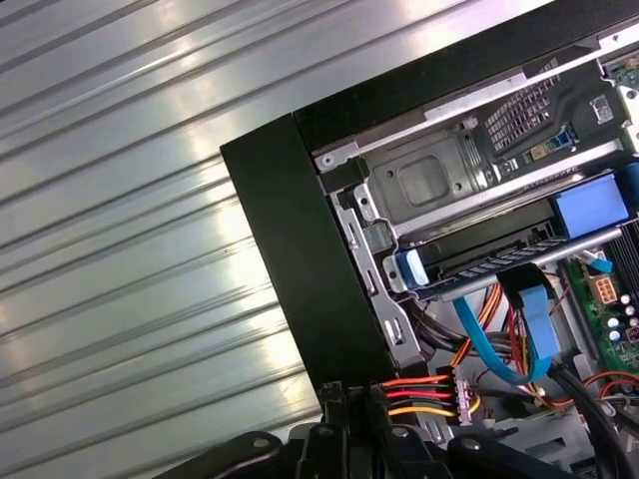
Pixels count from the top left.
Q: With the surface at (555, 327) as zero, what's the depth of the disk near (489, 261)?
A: -14.1 centimetres
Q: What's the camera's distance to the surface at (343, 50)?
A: 34.6 centimetres
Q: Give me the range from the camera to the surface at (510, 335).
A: 26.9 centimetres
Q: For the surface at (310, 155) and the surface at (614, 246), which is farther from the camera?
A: The surface at (614, 246)
